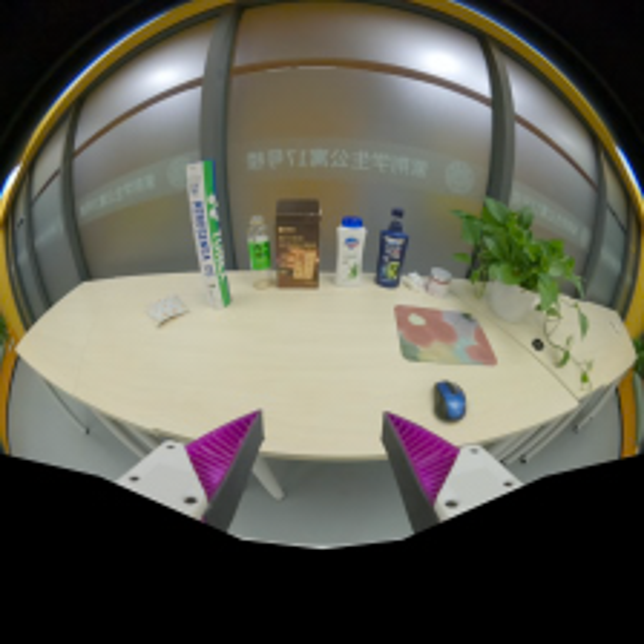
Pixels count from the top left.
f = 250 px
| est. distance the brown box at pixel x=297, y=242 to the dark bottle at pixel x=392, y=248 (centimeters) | 26.1 |
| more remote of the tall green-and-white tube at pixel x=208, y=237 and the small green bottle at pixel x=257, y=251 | small green bottle |
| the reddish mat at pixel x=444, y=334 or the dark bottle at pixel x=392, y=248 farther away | dark bottle |
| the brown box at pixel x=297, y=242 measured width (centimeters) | 10.6 |
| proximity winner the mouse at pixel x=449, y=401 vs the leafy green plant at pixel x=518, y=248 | mouse |
